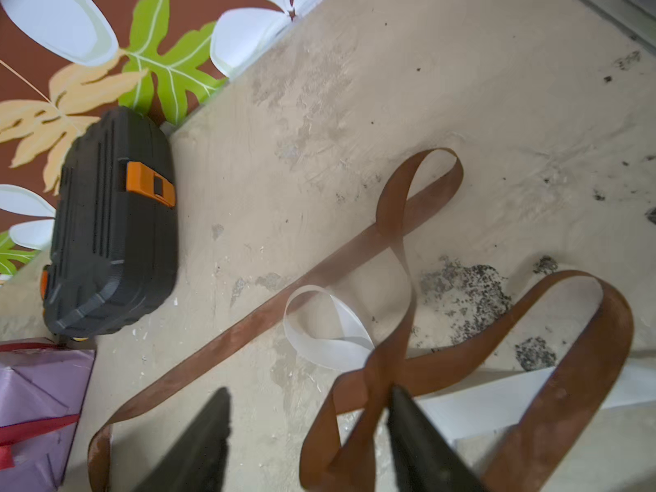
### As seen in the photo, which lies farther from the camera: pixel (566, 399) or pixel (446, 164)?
pixel (446, 164)

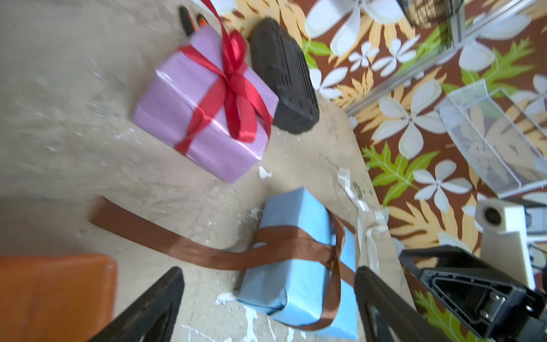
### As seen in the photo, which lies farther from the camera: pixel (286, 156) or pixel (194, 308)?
pixel (286, 156)

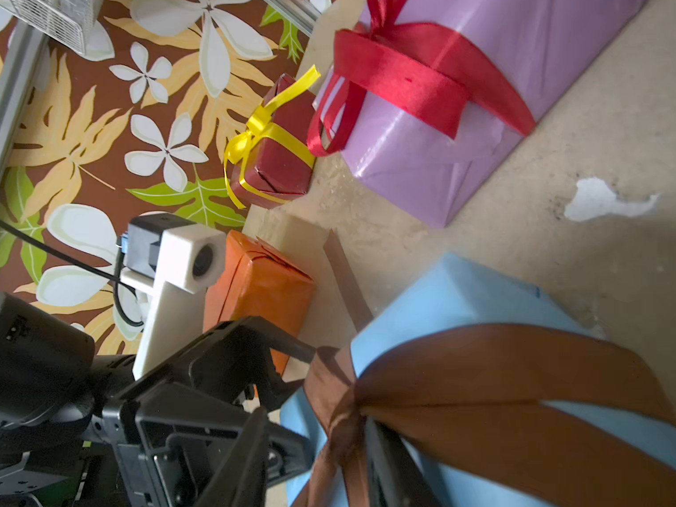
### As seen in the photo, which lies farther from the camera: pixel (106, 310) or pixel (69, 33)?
pixel (106, 310)

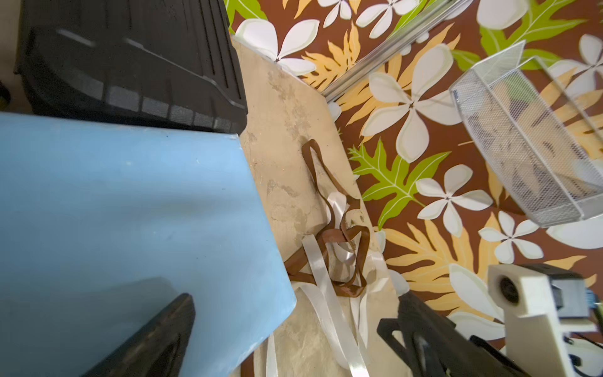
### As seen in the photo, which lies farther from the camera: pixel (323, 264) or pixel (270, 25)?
pixel (270, 25)

